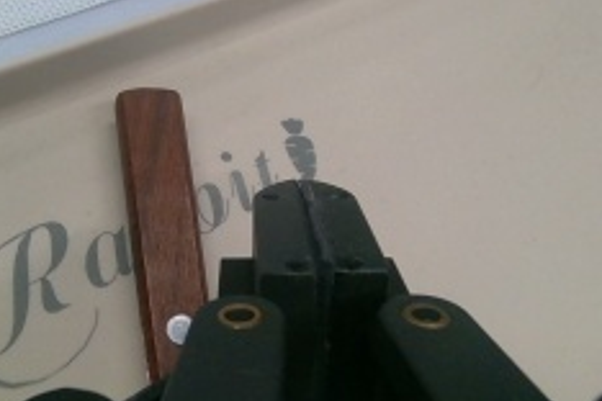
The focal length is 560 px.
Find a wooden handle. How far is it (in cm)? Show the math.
Position in the image: (171, 284)
Edge pixels: (133, 236), (197, 228)
Size in the image = sqrt((197 - 133)^2 + (236 - 228)^2) = 64 px
Physical size: about 1.4 cm
Distance = focal length * physical size / size in the image = 560 * 1.4 / 64 = 12.2 cm
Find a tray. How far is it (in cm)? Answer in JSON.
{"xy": [520, 68], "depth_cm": 19.4}
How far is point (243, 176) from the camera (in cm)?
14.7
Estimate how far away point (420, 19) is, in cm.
19.2
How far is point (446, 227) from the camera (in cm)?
15.5
